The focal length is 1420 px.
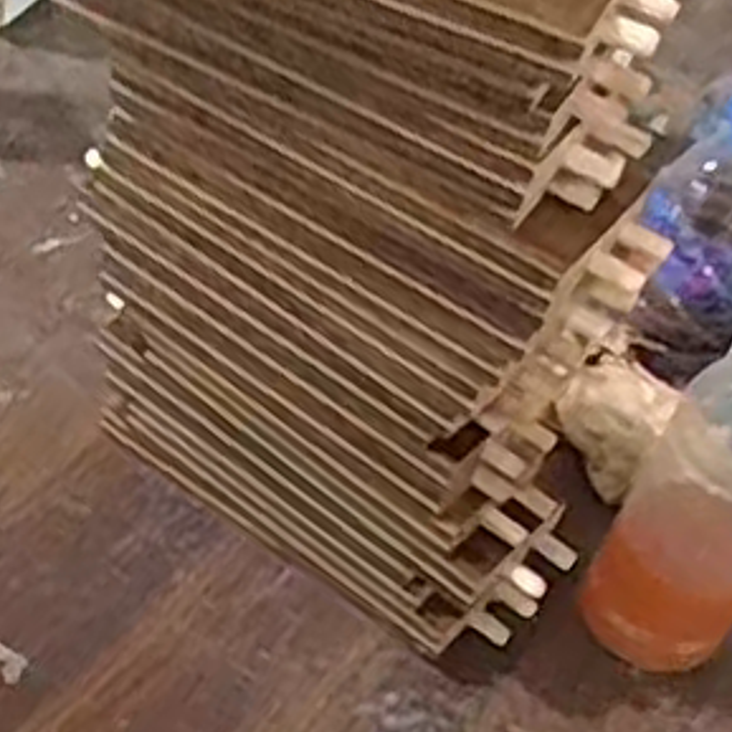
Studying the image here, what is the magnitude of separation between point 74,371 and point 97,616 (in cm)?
14.2

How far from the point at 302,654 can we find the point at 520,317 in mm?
201

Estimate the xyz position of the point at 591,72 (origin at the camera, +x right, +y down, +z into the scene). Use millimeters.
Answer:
(63, -83, 420)

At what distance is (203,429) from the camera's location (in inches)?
23.64

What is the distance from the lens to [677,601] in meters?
0.584

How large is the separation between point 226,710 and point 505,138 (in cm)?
26.7

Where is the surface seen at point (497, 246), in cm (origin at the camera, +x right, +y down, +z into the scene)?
(4.0, -3.6, 44.9)

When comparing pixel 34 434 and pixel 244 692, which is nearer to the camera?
pixel 244 692

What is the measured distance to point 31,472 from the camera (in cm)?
62.6

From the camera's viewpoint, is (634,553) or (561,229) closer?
(561,229)

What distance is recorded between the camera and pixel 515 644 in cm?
61.0

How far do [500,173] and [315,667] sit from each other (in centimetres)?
25.0

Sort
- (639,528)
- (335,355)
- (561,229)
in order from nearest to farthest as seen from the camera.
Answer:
(561,229) < (335,355) < (639,528)

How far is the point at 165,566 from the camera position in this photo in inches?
23.80

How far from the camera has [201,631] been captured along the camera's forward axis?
58.5 cm

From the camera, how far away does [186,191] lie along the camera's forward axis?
20.48 inches

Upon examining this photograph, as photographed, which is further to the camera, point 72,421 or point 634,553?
point 72,421

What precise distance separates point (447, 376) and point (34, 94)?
1.366ft

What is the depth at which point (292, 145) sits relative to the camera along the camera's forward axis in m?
0.468

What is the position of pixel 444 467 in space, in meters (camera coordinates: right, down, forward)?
(0.028, 0.037, 0.522)

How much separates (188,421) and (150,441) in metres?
0.033

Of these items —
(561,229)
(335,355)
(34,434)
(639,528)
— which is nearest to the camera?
(561,229)

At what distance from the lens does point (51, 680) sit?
553mm
